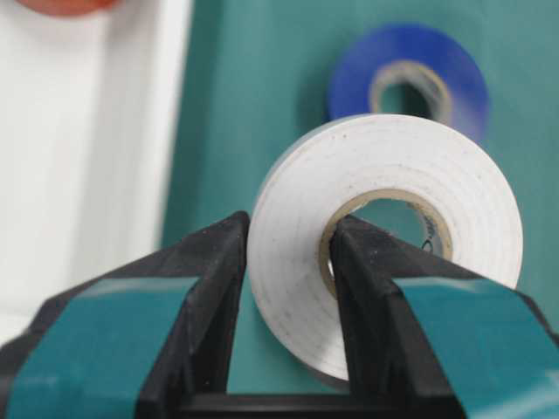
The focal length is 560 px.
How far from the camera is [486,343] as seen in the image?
0.242 feet

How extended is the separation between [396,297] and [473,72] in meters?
0.210

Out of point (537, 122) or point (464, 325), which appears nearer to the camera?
point (464, 325)

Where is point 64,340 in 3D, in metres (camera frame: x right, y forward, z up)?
(-0.028, 0.077, -0.019)

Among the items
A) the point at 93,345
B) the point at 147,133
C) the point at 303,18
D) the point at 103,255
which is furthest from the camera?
the point at 303,18

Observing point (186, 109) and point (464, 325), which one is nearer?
point (464, 325)

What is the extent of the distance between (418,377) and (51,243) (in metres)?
0.215

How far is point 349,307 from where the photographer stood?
12.1 centimetres

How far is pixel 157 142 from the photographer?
0.720 feet

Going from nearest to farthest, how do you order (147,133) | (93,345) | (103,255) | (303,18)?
(93,345)
(147,133)
(103,255)
(303,18)

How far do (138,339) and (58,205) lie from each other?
193 millimetres

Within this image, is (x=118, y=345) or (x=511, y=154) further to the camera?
(x=511, y=154)

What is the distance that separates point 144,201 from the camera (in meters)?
0.217

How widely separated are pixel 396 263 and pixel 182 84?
0.189 m

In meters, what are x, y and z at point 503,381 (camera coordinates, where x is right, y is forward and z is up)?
(0.028, 0.068, -0.021)

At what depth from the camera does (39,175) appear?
252 millimetres

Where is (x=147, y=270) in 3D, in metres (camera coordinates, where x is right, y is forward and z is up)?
(-0.023, 0.104, -0.012)

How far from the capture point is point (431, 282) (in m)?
0.088

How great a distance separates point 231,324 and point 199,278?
4.8 centimetres

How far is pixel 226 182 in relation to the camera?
0.863ft

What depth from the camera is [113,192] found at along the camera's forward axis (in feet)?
0.839

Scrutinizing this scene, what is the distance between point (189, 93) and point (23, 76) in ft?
0.250

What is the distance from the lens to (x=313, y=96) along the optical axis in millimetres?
273
